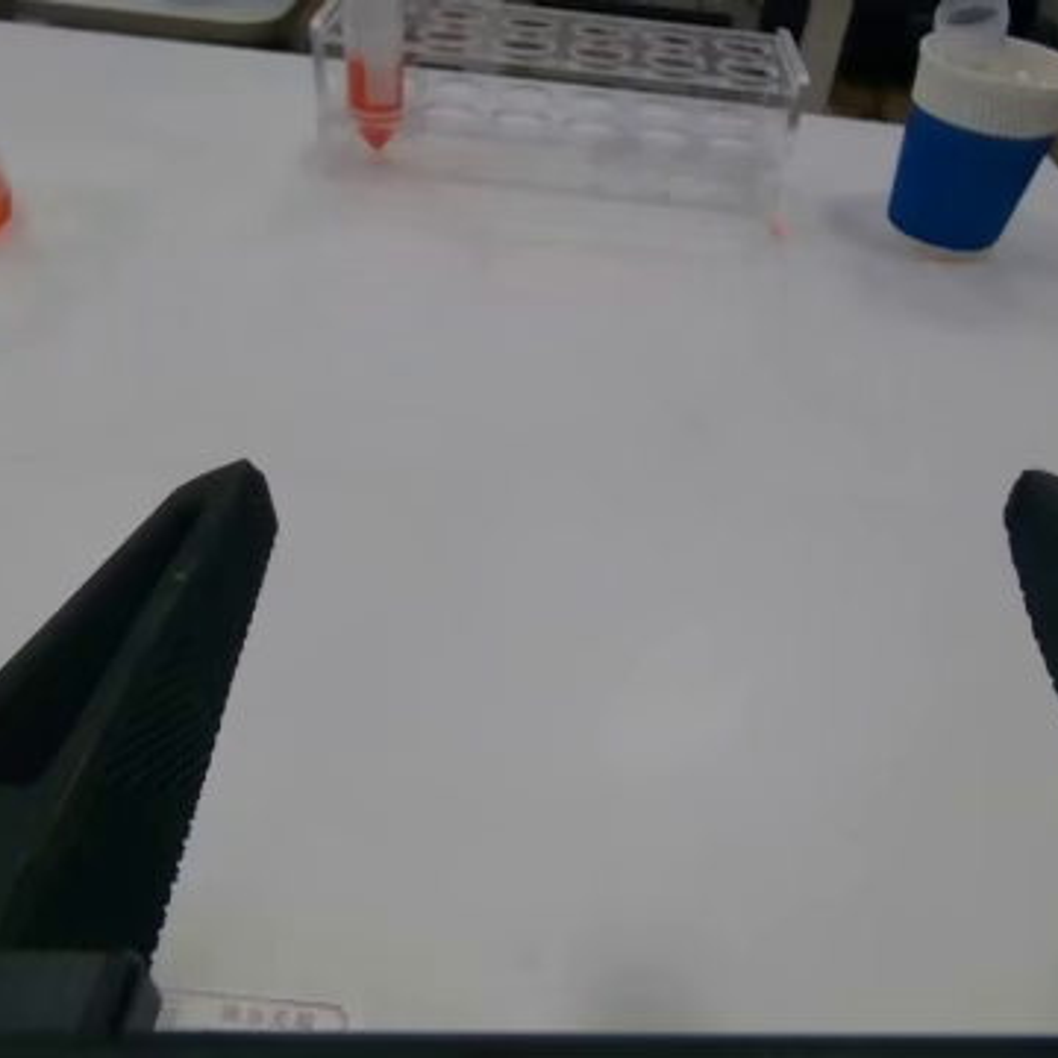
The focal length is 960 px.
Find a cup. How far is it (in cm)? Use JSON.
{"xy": [997, 104], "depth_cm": 43.4}
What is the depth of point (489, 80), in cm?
49.5
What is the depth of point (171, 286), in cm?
41.5
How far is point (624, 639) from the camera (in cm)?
29.4
